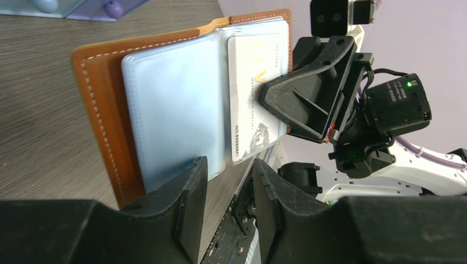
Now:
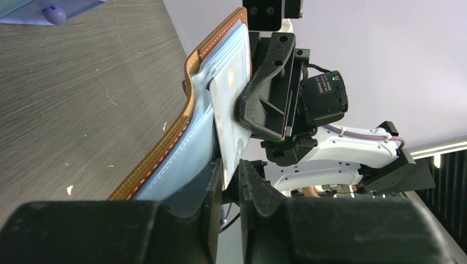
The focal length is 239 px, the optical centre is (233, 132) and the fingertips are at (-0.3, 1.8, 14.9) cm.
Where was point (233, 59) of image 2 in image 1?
[264, 40]
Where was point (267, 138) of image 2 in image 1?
[309, 138]
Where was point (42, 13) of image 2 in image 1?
[103, 8]
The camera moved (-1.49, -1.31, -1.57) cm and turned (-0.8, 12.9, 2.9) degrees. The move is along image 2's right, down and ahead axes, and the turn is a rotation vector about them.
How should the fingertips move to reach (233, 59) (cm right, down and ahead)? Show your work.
Match in image 1: (264, 40)
Lens distortion: small
Without the rotation = (264, 40) rotated by (0.8, -12.9, -2.9) degrees = (205, 36)
Parallax in x = 205 − 233 = -28 px
Pixels from centre = 205 − 233 = -28 px
Depth = (focal length × move right − pixels from centre × move ahead) / parallax = (239 × (-1.49) − (-28) × (-1.57)) / (-28) = (-356.11 − 43.96) / (-28) = -400.07 / (-28) = 14.3 cm
Right of the camera = (x − centre x) × depth / focal length = (233 − 233) × 14.3 / 239 = 0.0 cm
Down from the camera = (y − centre y) × depth / focal length = (59 − 132) × 14.3 / 239 = -4.4 cm
Offset = (right, down, depth) − fingertips = (0.0, -4.4, 14.3) − (-0.3, 1.8, 14.9) = (0.3, -6.2, -0.6) cm
Would the fingertips close on that exact spot? no
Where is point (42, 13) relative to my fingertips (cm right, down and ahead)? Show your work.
Match in image 1: (103, 8)
Lens distortion: small
Without the rotation = (103, 8) rotated by (0.8, -12.9, -2.9) degrees = (12, -9)
Parallax in x = 12 − 42 = -30 px
Pixels from centre = 12 − 233 = -221 px
Depth = (focal length × move right − pixels from centre × move ahead) / parallax = (239 × (-1.49) − (-221) × (-1.57)) / (-30) = (-356.11 − 346.97) / (-30) = -703.08 / (-30) = 23.4 cm
Right of the camera ≈ -19.0 cm
Down from the camera ≈ -11.9 cm
Offset = (right, down, depth) − fingertips = (-19.0, -11.9, 23.4) − (-0.3, 1.8, 14.9) = (-18.7, -13.7, 8.5) cm
Would the fingertips close on that exact spot? no
